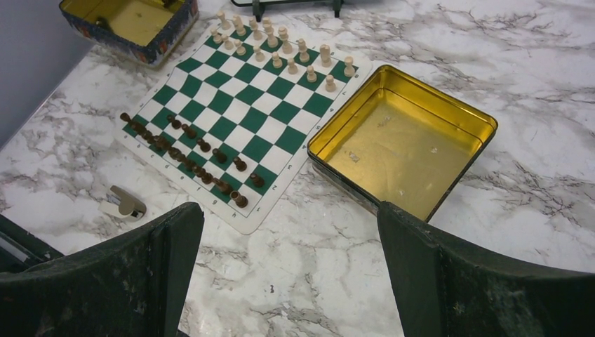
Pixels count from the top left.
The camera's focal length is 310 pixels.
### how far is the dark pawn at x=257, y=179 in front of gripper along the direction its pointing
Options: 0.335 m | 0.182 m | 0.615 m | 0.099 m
0.182 m

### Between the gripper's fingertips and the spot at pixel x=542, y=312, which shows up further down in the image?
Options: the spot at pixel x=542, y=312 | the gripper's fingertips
the spot at pixel x=542, y=312

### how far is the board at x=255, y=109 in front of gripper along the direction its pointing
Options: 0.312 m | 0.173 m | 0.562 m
0.312 m

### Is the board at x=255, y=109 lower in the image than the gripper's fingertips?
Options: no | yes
no

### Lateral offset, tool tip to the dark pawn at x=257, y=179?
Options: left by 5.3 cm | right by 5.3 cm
left by 5.3 cm

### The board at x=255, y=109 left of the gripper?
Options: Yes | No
Yes

